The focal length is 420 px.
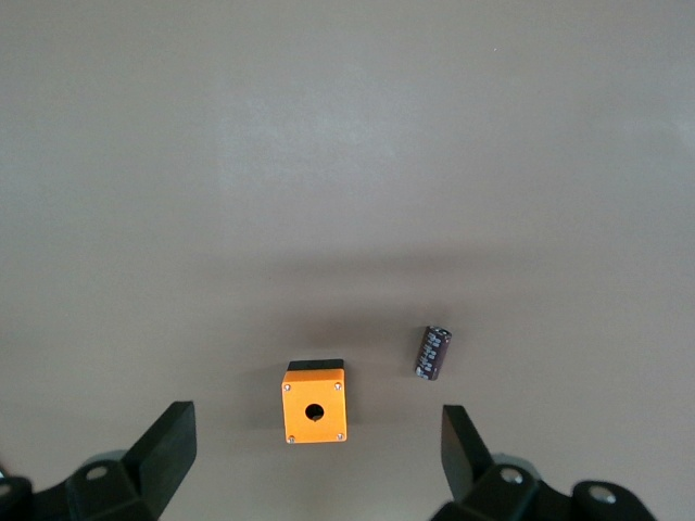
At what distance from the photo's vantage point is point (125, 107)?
492 millimetres

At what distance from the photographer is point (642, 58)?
49.1cm

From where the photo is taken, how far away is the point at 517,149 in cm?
50.7

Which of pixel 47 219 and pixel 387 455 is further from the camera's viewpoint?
pixel 387 455

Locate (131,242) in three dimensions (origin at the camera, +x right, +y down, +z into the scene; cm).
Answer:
(-27.1, -2.4, 52.0)

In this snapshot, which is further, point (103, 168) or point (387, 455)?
point (387, 455)

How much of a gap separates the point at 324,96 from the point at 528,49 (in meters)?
0.245

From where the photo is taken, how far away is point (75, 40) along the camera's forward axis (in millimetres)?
479

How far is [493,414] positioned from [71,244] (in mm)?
590

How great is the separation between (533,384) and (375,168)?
356 mm

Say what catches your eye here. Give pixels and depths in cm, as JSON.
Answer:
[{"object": "orange cube", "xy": [315, 406], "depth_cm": 51.6}]

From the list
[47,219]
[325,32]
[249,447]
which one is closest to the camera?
[325,32]

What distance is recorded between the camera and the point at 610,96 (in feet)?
1.633

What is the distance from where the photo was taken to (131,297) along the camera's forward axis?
20.94 inches

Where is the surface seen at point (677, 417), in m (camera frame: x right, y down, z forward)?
(0.449, 0.213, 0.572)

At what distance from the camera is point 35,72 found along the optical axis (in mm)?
484

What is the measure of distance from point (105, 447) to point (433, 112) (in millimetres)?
616

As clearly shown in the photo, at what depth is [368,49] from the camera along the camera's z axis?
485mm
